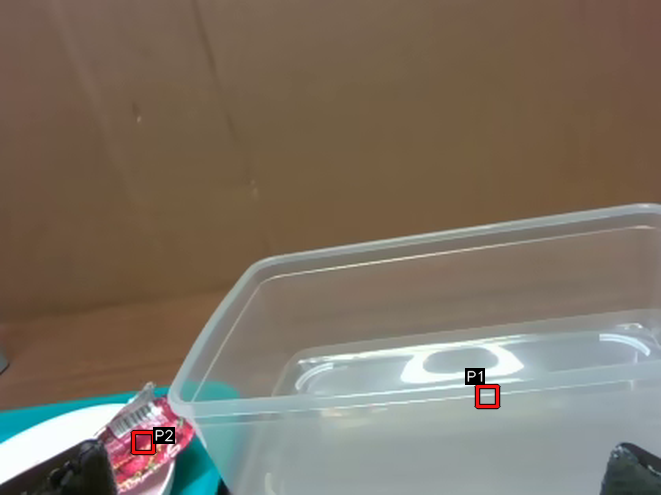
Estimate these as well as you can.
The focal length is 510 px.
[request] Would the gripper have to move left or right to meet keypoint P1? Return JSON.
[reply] {"estimate": "right"}
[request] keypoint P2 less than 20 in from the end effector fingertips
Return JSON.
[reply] {"estimate": true}
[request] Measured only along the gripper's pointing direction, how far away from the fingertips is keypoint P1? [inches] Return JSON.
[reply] {"estimate_in": 5.0}
